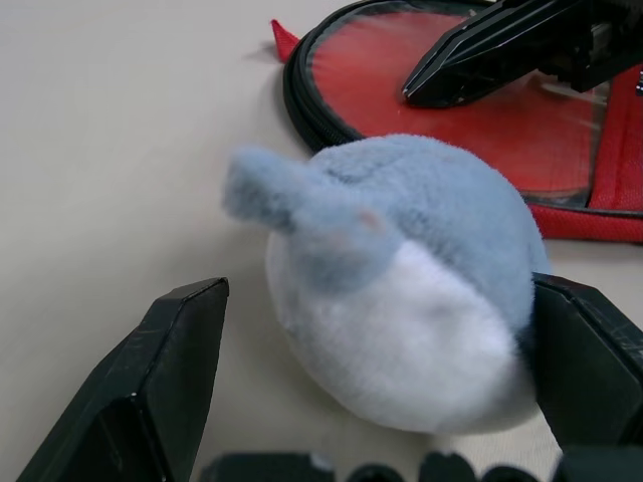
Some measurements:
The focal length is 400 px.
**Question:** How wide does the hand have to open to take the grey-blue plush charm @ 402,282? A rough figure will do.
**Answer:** Around 6 cm across.

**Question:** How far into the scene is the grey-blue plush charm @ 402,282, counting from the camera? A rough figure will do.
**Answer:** 7 cm from the camera.

